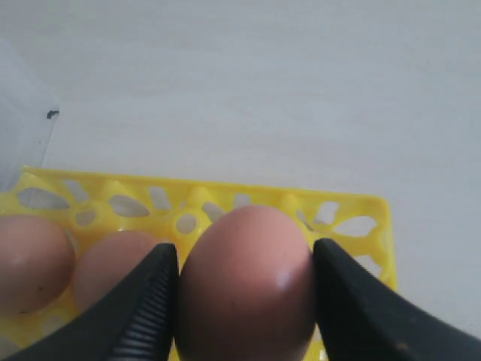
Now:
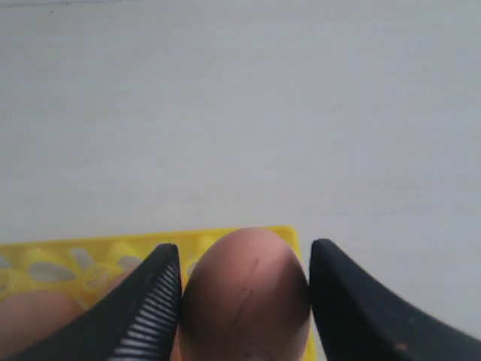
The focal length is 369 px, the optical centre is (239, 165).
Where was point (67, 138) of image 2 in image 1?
[132, 64]
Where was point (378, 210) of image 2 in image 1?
[459, 187]
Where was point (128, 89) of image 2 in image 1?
[198, 16]
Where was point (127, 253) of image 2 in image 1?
[208, 200]
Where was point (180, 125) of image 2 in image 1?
[253, 65]
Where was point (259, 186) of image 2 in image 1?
[335, 144]
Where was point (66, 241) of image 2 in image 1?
[146, 179]
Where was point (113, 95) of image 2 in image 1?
[182, 20]
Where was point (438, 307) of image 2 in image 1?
out of view
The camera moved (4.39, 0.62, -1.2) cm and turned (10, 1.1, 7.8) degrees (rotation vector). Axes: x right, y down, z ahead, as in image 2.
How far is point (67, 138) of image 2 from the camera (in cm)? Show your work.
Same point in image 1: (132, 64)
Lens distortion: small
Without the rotation = (132, 64) rotated by (-10, -1.1, -7.8) degrees = (119, 146)
Disparity in x = 119 - 67 = 52 px
Pixels from centre = 119 - 239 = -120 px
Depth = (focal length * move right - pixels from centre * move ahead) / disparity = (369 * 4.39 - (-120) * (-1.2)) / 52 = (1619.91 - 144) / 52 = 1475.91 / 52 = 28.4 cm
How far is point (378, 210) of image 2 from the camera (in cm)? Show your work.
Same point in image 1: (459, 187)
Lens distortion: small
Without the rotation = (459, 187) rotated by (-10, -1.1, -7.8) degrees = (459, 222)
Disparity in x = 459 - 378 = 81 px
Pixels from centre = 459 - 239 = 220 px
Depth = (focal length * move right - pixels from centre * move ahead) / disparity = (369 * 4.39 - 220 * (-1.2)) / 81 = (1619.91 - (-264)) / 81 = 1883.91 / 81 = 23.3 cm
